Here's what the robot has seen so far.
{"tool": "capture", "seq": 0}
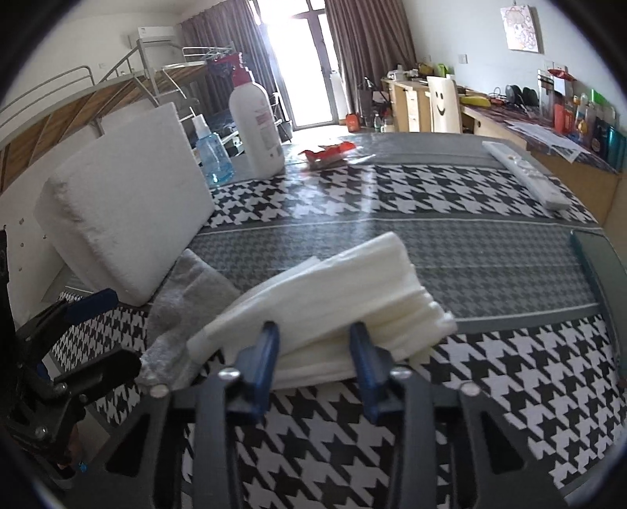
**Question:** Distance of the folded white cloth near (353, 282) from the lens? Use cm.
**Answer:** ~11.9 centimetres

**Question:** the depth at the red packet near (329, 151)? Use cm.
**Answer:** ~30.1 centimetres

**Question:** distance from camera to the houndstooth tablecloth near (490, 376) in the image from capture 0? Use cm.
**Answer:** ~9.7 centimetres

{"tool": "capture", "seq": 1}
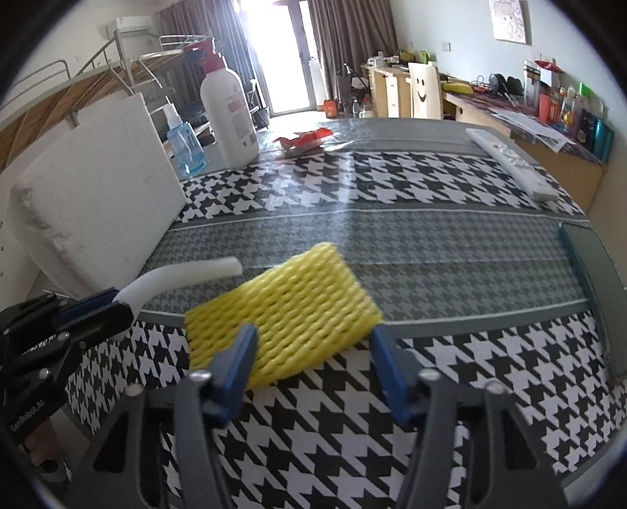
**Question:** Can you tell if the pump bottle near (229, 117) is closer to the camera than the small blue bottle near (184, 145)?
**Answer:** yes

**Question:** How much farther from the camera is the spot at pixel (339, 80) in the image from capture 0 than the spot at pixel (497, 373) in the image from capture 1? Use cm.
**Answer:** 270.1 centimetres

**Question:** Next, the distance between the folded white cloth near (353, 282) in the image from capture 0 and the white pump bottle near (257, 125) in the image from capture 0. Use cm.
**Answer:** ~27.0 centimetres

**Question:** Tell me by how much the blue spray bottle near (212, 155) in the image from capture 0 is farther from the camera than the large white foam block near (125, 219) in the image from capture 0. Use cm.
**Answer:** ~17.9 centimetres

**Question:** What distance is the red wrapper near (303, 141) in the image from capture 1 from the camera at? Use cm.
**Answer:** ~27.9 centimetres

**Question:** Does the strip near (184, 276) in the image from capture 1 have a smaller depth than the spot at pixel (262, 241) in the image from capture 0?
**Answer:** yes

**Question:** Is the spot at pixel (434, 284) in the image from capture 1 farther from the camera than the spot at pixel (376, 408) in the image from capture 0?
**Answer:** yes

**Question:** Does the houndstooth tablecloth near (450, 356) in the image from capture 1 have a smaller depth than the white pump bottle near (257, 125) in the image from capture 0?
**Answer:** yes

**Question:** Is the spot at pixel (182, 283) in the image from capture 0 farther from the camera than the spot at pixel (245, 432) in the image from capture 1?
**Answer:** yes

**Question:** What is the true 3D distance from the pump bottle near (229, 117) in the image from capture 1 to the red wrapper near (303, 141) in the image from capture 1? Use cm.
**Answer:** ~10.2 centimetres

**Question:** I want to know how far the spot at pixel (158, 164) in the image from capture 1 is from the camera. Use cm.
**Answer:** ~21.0 centimetres

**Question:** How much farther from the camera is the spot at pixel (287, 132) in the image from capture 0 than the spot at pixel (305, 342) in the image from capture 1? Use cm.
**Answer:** 287.1 centimetres

